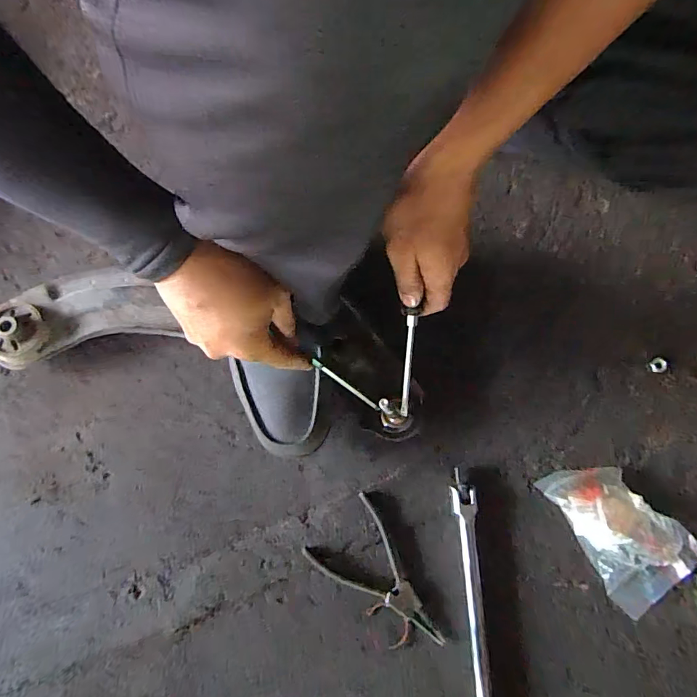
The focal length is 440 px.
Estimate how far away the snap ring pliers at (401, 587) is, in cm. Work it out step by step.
Edges: (359, 492), (444, 645)
True size parallel to the image plane ≈ 19.2 cm
Apparent size = √((444 - 359)² + (645 - 492)²) = 175 px
Depth = focal length · true size / apparent size = 440 · 19.2 / 175 = 48.3 cm
